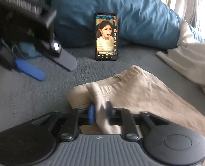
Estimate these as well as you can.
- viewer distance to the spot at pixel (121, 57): 38.3 centimetres
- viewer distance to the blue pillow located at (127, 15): 34.9 centimetres
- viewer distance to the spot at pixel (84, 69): 30.4 centimetres
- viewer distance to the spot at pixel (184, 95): 24.9 centimetres
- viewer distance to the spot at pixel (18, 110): 16.7 centimetres
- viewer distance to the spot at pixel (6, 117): 14.8 centimetres
